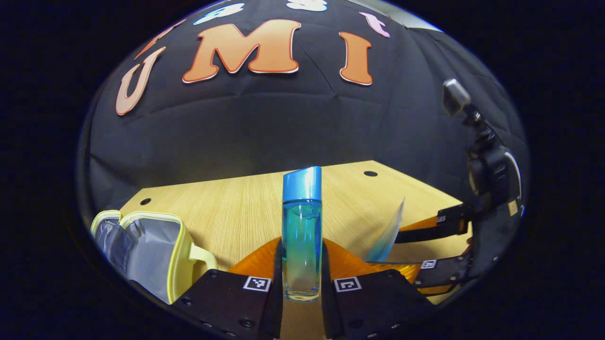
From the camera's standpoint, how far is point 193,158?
0.434 metres

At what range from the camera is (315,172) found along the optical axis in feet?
0.423

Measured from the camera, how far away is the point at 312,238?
0.364ft

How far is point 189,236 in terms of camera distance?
0.623 feet

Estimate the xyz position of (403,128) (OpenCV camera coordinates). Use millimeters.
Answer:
(550, -273, 658)

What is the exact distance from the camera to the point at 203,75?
29.8 centimetres

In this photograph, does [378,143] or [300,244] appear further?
[378,143]

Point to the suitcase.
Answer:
(151,245)

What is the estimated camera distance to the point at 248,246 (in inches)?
9.25

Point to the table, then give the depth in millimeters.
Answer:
[227,207], 358 millimeters

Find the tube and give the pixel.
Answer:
(387, 233)

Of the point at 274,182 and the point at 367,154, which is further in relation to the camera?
the point at 367,154

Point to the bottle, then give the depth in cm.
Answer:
(302, 236), 11.1 cm

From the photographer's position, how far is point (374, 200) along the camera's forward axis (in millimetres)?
369

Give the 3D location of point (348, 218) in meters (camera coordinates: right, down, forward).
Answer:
(0.100, 0.114, 0.306)

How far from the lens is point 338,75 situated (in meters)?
0.435

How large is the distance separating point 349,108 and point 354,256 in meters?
0.574

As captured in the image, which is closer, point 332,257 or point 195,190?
point 332,257

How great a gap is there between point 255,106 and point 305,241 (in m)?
0.458

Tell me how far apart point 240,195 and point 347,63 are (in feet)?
2.140

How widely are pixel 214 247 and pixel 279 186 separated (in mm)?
292
